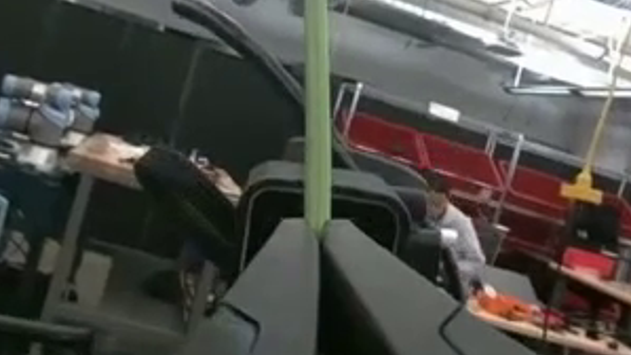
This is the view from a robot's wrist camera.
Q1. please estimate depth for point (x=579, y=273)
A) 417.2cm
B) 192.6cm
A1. A

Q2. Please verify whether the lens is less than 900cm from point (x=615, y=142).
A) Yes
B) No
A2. A

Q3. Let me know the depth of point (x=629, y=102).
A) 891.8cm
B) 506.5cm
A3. B

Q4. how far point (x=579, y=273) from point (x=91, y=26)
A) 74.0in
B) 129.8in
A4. B

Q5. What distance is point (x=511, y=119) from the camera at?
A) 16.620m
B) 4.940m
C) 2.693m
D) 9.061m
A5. B

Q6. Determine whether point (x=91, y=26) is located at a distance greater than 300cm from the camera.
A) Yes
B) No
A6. A

